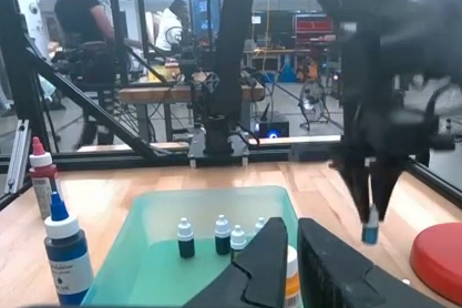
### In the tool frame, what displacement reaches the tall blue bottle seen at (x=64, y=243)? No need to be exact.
16 centimeters left, then 9 centimeters down, then 15 centimeters forward

